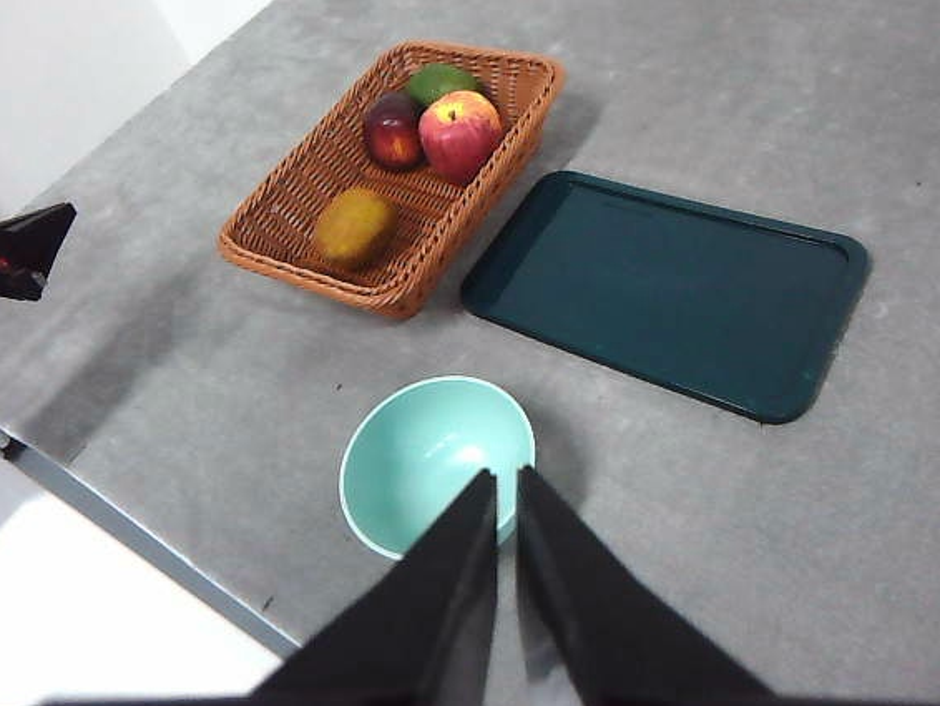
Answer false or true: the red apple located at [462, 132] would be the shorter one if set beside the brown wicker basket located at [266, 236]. true
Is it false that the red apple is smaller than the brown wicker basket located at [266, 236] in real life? no
